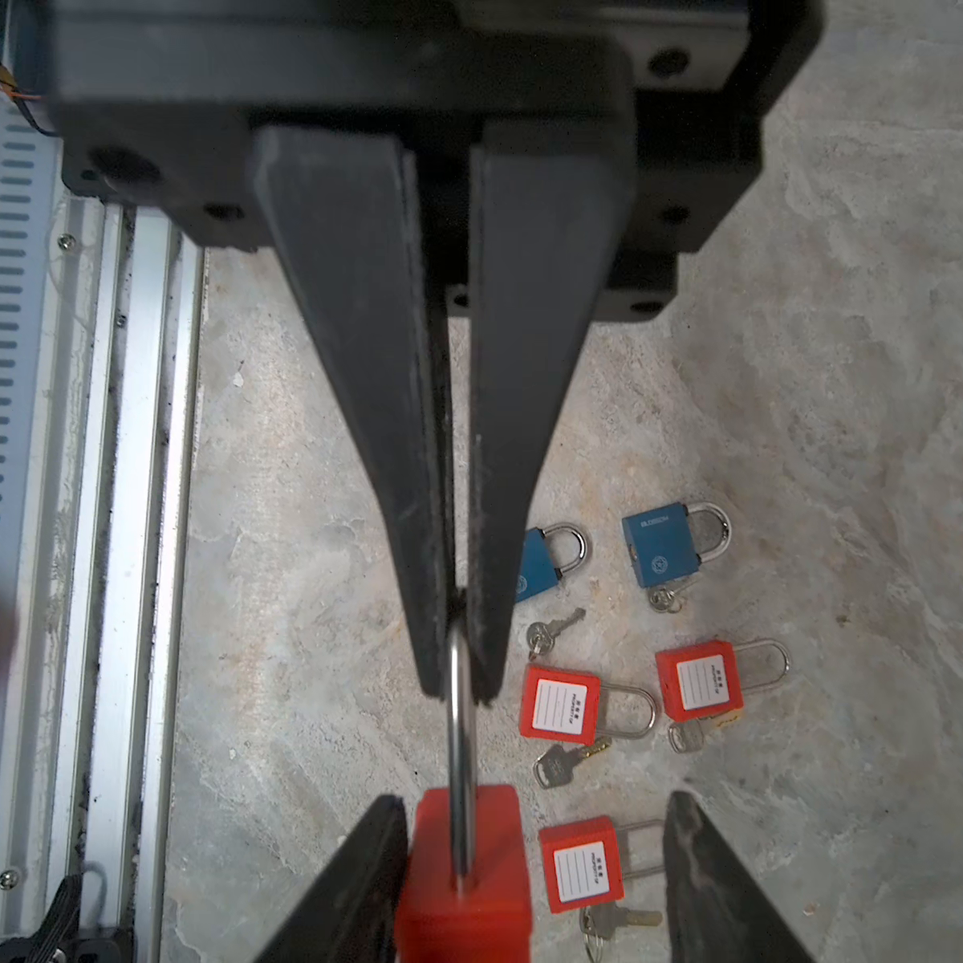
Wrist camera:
Trimming one side off the image so that the blue padlock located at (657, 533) stays in, which side goes, the right or left?
(a) right
(b) left
b
If the gripper visits the blue padlock and then comes home, is the homeward part of the trip rightward as seen from the wrist camera?
(a) no
(b) yes
a
